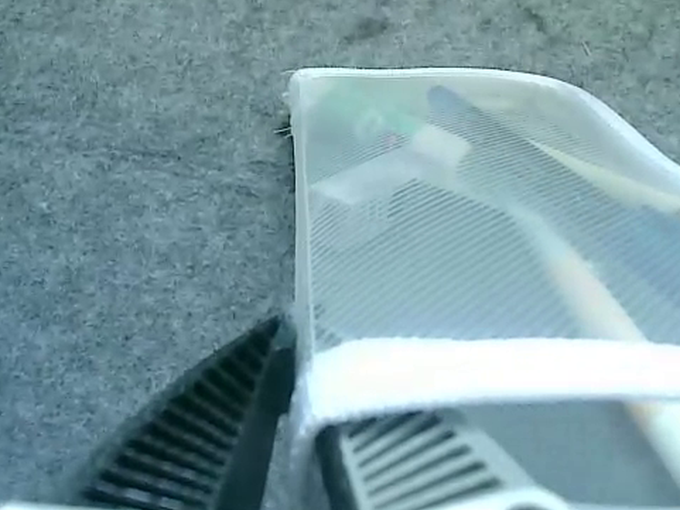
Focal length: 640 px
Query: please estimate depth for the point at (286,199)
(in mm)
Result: It's roughly 270 mm from the lens.
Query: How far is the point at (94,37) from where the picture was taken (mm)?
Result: Estimated at 291 mm.
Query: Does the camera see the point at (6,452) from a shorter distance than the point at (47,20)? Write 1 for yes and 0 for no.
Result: 1
